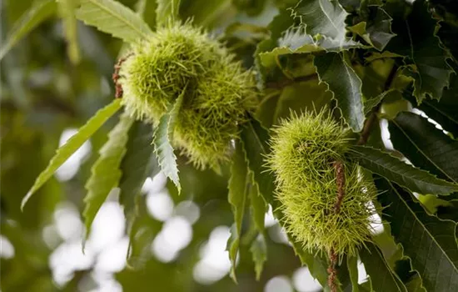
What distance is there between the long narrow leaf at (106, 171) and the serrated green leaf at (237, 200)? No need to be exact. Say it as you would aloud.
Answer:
Four inches.
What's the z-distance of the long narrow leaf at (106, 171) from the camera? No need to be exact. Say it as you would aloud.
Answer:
Twenty-eight inches.
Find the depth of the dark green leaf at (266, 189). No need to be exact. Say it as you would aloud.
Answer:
Twenty-five inches.
